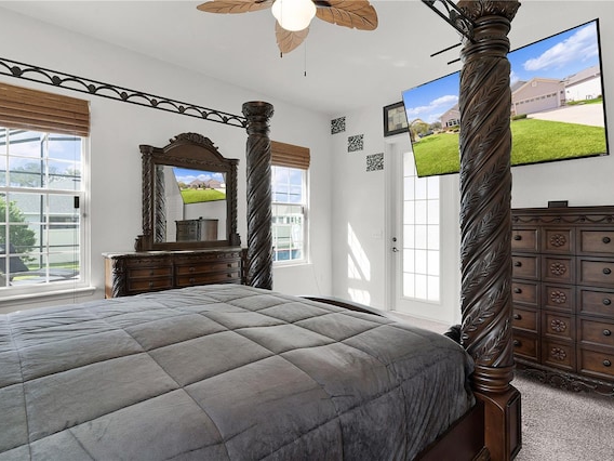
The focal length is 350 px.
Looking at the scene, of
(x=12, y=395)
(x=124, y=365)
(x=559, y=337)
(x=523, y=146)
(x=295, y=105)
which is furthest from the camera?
(x=295, y=105)

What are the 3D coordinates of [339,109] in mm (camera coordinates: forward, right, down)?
(5241, 499, -1804)

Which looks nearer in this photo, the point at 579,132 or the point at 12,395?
the point at 12,395

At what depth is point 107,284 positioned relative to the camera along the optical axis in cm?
332

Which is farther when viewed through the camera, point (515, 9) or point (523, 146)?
point (523, 146)

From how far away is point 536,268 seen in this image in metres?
2.66

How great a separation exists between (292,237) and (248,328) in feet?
12.6

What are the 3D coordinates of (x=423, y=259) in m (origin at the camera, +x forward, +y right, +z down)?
(4.49, 1.51, 0.37)

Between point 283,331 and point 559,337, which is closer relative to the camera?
point 283,331

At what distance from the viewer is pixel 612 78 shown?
8.79ft

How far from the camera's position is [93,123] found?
3402mm

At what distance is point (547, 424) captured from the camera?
2.11 meters

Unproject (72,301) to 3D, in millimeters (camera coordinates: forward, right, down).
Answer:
(3243, -2113, 641)

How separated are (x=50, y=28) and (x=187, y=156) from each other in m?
1.55

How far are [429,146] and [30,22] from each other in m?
3.80

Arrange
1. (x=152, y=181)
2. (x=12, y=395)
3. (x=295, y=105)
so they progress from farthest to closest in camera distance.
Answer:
(x=295, y=105) → (x=152, y=181) → (x=12, y=395)

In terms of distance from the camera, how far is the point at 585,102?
100 inches

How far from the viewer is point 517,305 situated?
2.77 meters

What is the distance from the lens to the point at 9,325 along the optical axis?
1466mm

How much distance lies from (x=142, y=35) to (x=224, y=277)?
2.45m

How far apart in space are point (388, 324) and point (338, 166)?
13.8ft

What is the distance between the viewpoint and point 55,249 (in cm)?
326

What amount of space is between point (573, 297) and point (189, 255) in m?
3.28
